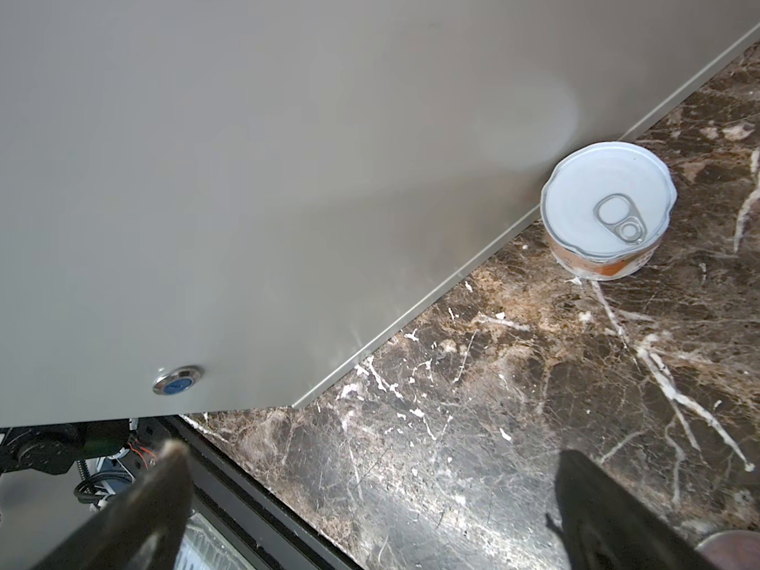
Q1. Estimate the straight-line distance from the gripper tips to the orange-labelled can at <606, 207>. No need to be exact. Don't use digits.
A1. Twenty-three centimetres.

